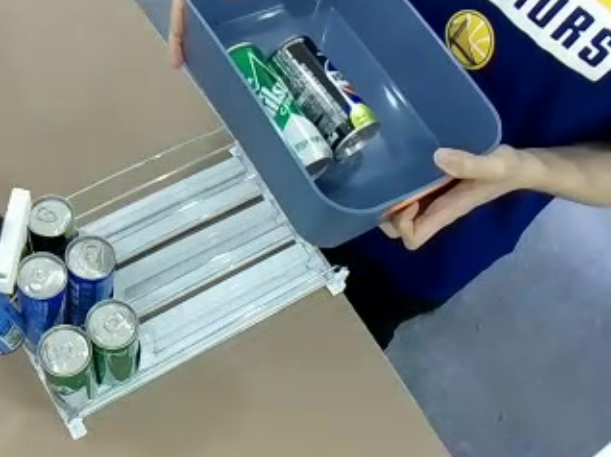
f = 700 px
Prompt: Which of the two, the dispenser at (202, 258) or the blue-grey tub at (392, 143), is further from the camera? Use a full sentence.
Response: Checking the dispenser at (202, 258) against the blue-grey tub at (392, 143), the farther from the camera turns out to be the dispenser.

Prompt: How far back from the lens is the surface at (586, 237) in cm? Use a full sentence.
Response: The distance between the lens and the surface at (586, 237) is 219.7 centimeters.

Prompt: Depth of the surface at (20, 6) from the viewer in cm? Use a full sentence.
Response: Looking through the camera, the surface at (20, 6) is about 99.3 centimeters away.

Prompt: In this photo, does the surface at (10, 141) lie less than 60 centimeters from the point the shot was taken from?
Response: No.

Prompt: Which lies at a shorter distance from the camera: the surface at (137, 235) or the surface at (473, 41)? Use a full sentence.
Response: Checking the surface at (137, 235) against the surface at (473, 41), the one with less depth is the surface at (473, 41).

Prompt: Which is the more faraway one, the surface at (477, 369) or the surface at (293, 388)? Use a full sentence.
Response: When the surface at (477, 369) and the surface at (293, 388) are compared by camera distance, the farther is the surface at (477, 369).

